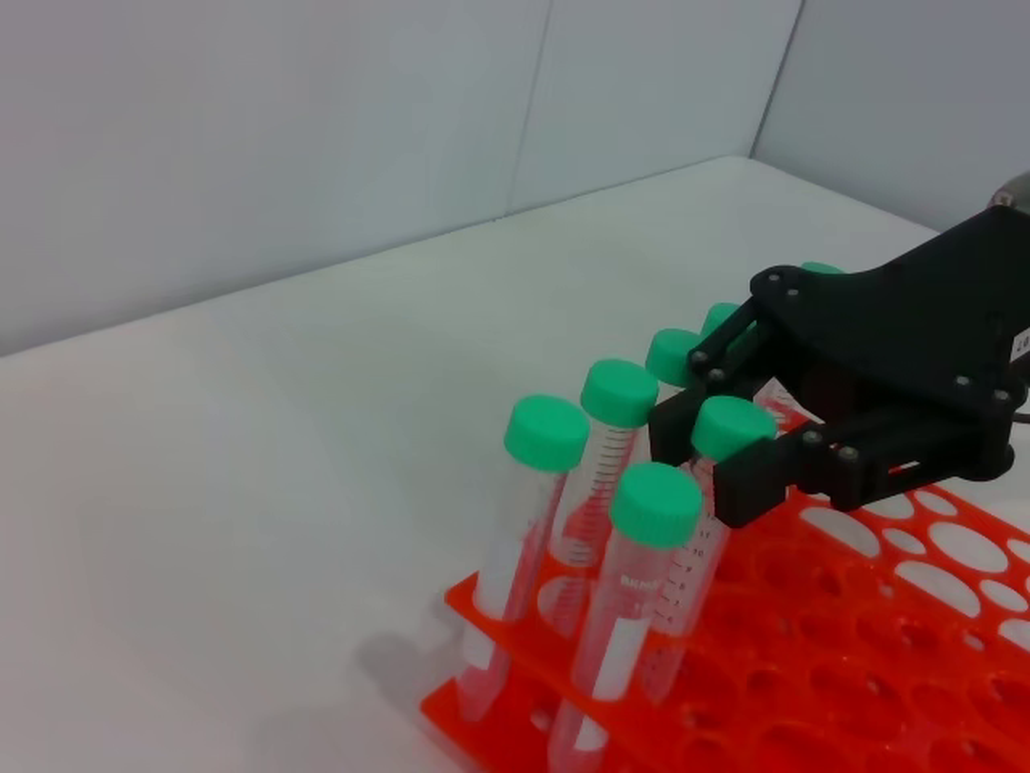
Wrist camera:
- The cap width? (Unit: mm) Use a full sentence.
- Side to side, the width of the cap is about 20 millimeters.
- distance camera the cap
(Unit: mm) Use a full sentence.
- The distance from the camera to the cap comes out to 255 millimeters.
